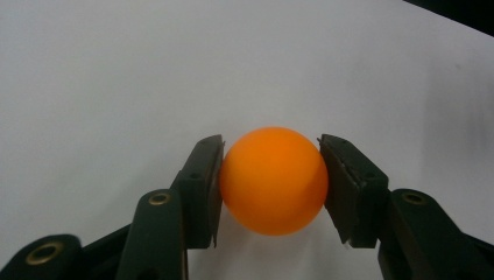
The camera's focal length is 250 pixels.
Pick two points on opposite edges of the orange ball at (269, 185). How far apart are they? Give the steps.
True span ≈ 3.4 cm
Edges: (236, 219), (312, 143)
Span in pixels = sqrt((312 - 236)^2 + (219 - 143)^2) = 107 px
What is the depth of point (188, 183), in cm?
6.6
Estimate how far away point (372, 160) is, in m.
0.15
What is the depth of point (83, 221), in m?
0.11
